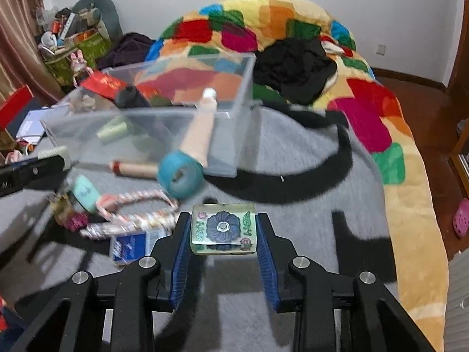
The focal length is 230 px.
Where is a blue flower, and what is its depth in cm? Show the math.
Position in the image: (222, 228)
Opposite edges: (206, 227), (240, 227)
Size in pixels = 240 - 206 = 34 px
True size: about 1.8 cm
Distance from the camera = focal length * true size / size in pixels = 230 * 1.8 / 34 = 12.2 cm
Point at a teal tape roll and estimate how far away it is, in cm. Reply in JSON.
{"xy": [180, 175], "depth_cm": 18.4}
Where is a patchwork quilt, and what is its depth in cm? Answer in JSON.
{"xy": [230, 24], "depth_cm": 73.7}
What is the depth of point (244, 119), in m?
0.23
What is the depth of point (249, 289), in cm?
13.7
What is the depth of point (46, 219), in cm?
19.3
